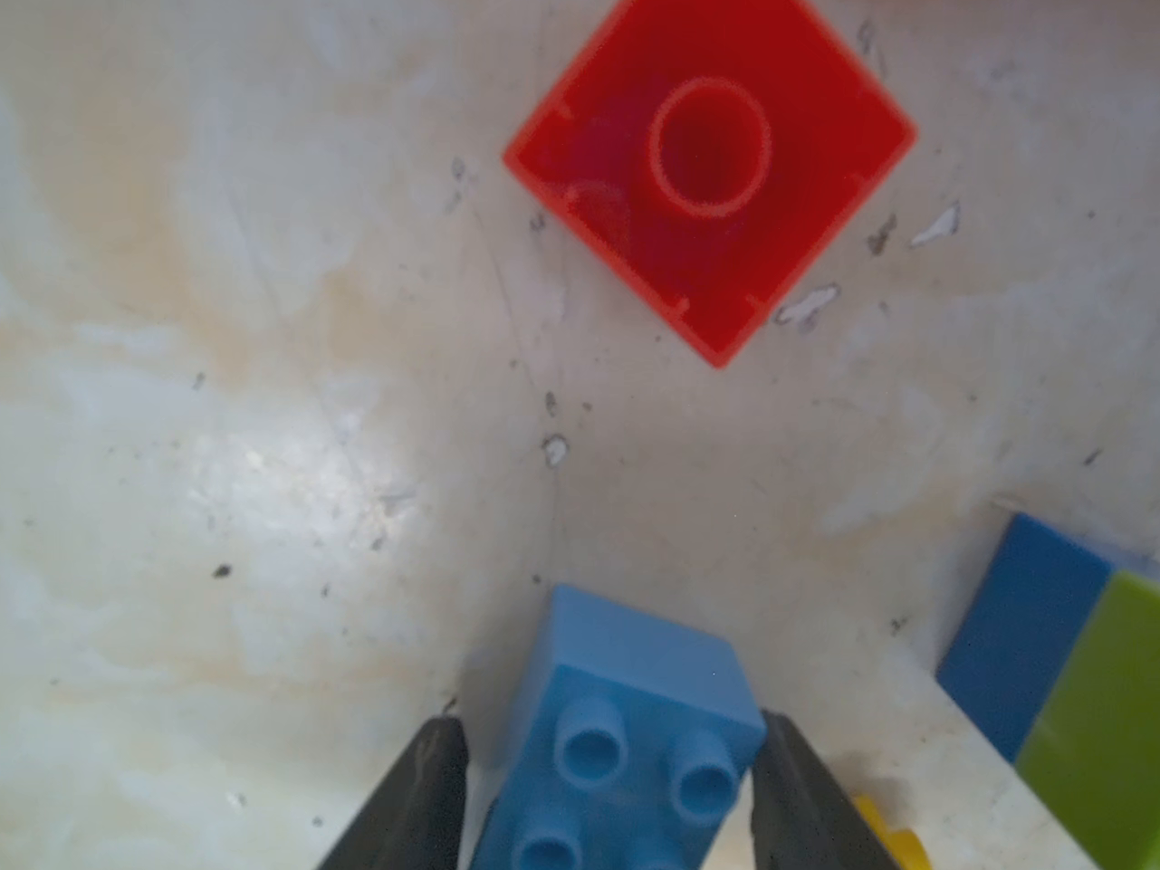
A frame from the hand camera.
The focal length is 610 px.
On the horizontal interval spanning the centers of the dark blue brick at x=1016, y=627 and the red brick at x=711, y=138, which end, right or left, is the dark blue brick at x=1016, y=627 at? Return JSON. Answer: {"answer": "right"}
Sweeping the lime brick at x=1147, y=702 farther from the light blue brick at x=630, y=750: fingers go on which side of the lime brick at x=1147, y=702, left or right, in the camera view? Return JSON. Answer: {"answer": "left"}
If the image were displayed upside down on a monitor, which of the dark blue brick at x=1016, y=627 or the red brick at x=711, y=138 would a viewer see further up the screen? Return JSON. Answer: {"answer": "the dark blue brick"}
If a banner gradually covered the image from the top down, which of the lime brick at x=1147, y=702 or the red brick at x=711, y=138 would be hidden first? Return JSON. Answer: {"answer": "the red brick"}
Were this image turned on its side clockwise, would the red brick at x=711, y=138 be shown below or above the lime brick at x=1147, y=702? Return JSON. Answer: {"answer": "above"}
